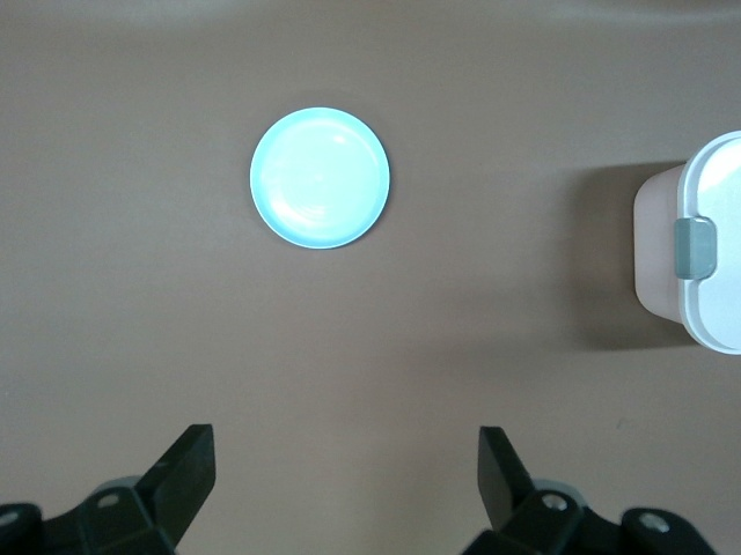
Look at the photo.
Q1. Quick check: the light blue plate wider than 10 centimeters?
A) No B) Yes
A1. B)

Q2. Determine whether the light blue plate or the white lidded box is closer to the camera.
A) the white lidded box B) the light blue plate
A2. A)

